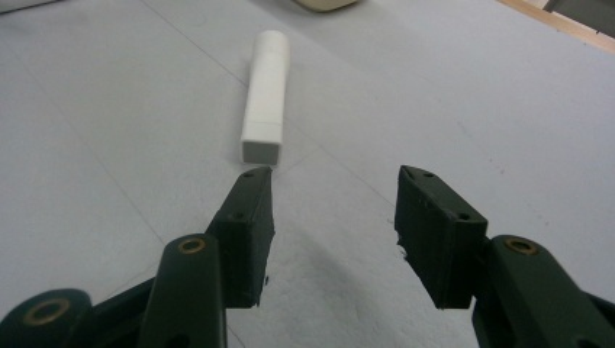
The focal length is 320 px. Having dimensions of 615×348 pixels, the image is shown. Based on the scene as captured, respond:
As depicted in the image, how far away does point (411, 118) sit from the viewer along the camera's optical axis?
201mm

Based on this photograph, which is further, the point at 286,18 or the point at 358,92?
the point at 286,18

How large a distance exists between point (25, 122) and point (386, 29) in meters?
0.251

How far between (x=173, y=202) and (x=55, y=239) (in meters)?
0.046

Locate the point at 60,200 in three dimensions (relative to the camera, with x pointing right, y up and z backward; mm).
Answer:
(-108, -12, -137)

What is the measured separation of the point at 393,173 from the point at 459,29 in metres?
0.189

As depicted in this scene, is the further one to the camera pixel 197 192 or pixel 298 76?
pixel 298 76

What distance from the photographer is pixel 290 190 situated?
156 mm

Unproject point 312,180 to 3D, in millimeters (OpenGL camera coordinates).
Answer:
(3, -4, -162)

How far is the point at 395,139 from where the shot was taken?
187mm

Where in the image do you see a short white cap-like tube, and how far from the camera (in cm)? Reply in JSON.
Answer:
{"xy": [264, 94], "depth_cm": 16.4}

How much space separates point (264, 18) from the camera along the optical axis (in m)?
0.247

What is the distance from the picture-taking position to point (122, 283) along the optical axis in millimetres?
121

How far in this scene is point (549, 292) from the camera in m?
0.054

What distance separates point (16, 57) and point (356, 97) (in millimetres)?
205

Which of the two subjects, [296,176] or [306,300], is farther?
[296,176]

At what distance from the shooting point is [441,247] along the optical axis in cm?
7.3

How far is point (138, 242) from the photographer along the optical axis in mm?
131
